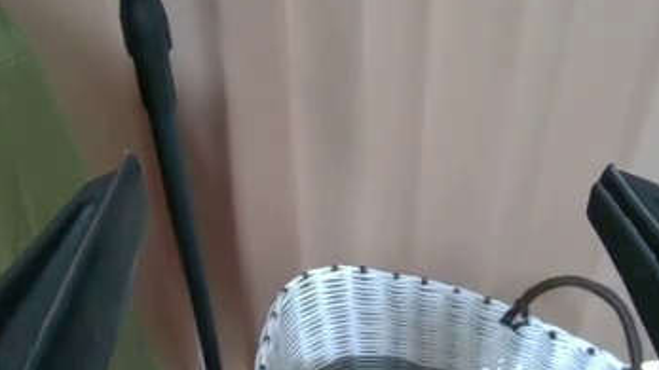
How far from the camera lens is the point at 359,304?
0.76 meters

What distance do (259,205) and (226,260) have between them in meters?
0.10

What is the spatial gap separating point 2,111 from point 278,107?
1.292ft

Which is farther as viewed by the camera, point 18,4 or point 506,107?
point 506,107

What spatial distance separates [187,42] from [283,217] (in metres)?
0.27

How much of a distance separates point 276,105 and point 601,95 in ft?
1.39

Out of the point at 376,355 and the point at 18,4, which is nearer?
the point at 18,4

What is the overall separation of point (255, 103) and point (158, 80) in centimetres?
25.1

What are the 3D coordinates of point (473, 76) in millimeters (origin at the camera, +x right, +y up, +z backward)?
(178, 132, -761)

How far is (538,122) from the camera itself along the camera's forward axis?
83.4 cm

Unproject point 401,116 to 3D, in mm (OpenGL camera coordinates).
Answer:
(90, 84, -768)

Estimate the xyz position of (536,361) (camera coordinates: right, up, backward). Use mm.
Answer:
(237, -202, -690)

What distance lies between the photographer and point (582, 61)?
77.7 cm

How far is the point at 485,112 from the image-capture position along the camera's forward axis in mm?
799

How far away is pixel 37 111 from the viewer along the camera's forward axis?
354mm

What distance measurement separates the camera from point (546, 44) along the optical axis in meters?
0.76

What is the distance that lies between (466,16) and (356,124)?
0.18 metres

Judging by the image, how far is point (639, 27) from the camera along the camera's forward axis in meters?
0.73

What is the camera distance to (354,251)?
88.3 centimetres

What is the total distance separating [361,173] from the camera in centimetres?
80.4
